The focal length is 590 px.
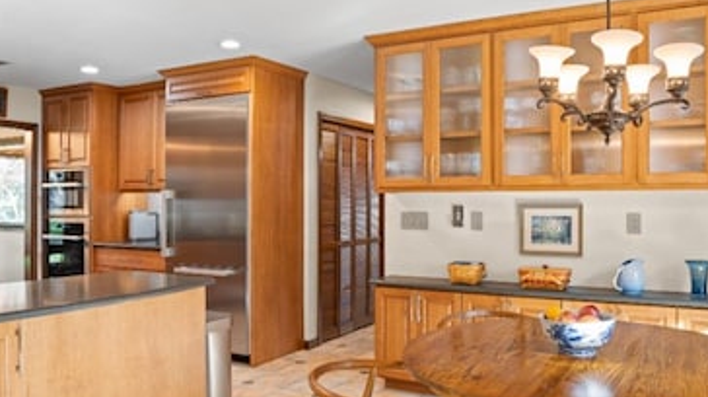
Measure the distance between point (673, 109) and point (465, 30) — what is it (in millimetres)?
1377

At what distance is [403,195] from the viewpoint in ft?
14.9

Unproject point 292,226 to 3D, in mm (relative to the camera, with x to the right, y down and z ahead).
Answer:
(-509, 242, 5160)

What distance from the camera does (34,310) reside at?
90.4 inches

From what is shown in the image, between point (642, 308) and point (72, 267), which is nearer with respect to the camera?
point (642, 308)

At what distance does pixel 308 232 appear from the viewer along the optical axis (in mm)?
5337

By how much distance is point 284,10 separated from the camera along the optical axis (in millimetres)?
3651

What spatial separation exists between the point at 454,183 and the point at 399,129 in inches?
22.4

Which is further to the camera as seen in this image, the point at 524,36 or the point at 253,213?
the point at 253,213

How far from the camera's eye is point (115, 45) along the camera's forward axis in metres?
4.57

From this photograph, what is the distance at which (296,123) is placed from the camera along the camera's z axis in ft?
17.2

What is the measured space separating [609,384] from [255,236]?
3.45m

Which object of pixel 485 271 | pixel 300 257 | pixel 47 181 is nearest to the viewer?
pixel 485 271

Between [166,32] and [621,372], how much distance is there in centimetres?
359

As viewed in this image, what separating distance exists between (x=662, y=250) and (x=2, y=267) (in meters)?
7.34

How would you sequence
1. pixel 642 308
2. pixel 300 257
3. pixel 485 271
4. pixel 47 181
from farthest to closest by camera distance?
pixel 47 181, pixel 300 257, pixel 485 271, pixel 642 308

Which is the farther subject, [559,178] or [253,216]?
[253,216]

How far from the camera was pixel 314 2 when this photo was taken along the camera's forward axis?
351cm

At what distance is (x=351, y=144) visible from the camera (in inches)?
234

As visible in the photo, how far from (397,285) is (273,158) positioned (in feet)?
5.34

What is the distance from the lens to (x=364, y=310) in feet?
20.4

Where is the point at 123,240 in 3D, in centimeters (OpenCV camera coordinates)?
(-230, 42, 622)

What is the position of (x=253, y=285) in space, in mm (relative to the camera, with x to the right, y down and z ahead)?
(-775, 685, 4774)
